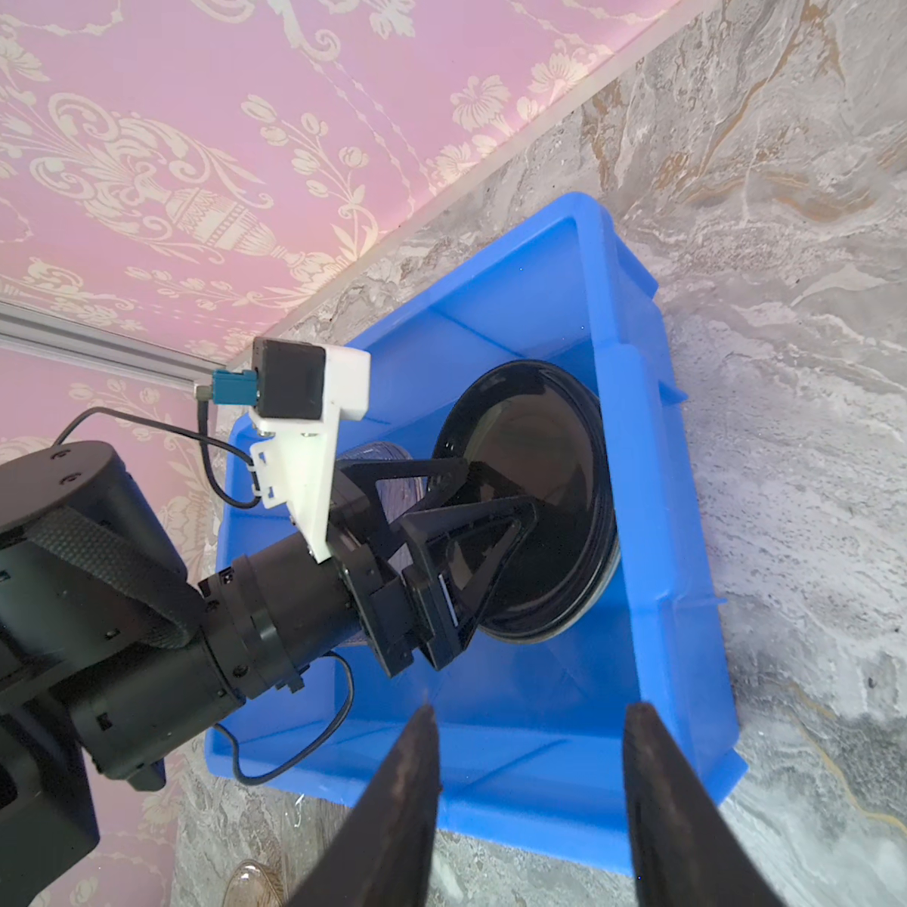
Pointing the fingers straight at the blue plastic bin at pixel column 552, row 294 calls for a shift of 13 millimeters to the right and 32 millimeters up.
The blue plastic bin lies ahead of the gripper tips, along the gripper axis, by 222 millimeters.
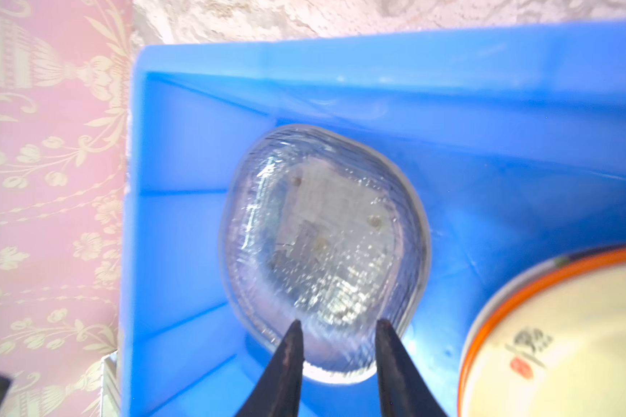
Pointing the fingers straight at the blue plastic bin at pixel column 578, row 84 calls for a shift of 41 millimeters to the right and 85 millimeters up.
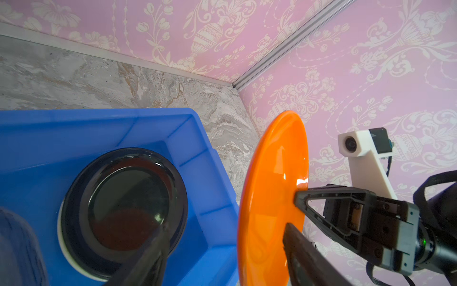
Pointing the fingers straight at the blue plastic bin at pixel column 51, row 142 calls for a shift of 176 millimeters to the left and 14 millimeters up.
